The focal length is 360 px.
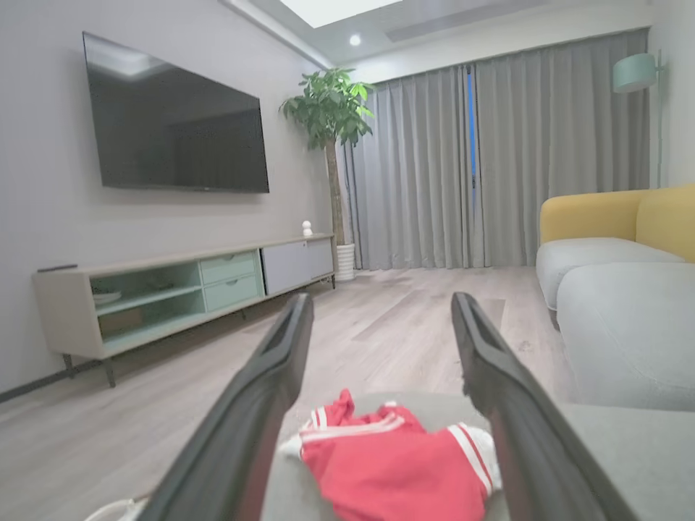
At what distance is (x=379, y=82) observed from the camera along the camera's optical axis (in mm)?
3795

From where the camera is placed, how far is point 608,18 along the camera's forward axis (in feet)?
9.231

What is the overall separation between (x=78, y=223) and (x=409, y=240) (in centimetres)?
291.4

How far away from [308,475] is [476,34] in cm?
399.3

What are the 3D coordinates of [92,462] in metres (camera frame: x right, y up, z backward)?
(-0.733, -0.582, -1.024)

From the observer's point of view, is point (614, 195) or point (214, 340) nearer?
point (214, 340)

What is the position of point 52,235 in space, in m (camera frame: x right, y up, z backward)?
(-1.340, 0.113, -1.693)

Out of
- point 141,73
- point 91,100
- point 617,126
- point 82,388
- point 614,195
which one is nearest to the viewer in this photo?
point 82,388

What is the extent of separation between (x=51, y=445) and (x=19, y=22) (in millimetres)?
1742

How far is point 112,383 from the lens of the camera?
154.7cm

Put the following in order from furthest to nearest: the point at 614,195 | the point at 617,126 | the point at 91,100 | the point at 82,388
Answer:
1. the point at 617,126
2. the point at 614,195
3. the point at 91,100
4. the point at 82,388

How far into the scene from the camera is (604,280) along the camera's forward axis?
1081 mm

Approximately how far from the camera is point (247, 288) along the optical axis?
2.226 m

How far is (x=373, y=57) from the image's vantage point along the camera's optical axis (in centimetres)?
378.6

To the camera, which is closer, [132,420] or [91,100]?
[132,420]

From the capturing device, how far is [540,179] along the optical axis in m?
3.272

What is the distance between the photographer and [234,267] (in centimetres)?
214.0

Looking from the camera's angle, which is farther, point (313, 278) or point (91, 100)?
point (313, 278)

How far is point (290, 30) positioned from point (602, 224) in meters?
3.056

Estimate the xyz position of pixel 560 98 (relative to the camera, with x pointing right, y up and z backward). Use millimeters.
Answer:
(1963, 1500, -3118)

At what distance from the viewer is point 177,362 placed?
177.6 centimetres

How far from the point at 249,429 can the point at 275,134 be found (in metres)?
3.255

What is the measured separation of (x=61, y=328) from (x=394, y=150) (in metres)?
3.253
